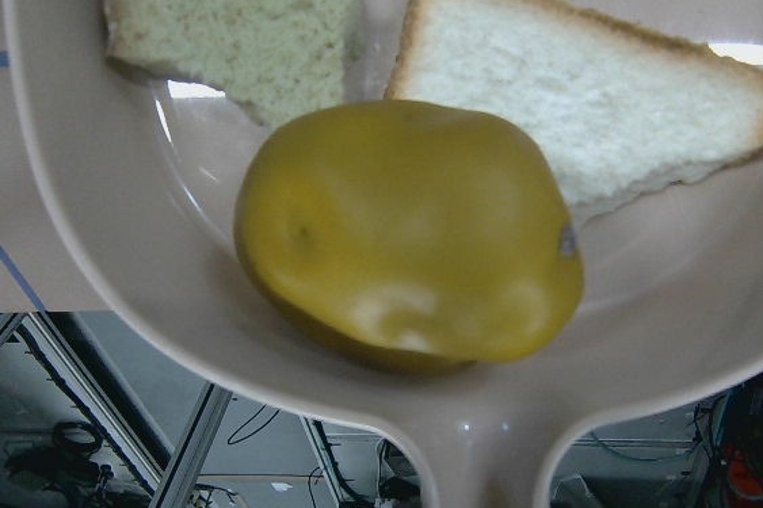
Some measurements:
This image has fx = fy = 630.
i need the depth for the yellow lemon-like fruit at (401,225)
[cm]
About 13.8cm.
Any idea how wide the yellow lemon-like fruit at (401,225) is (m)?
Roughly 0.081m.
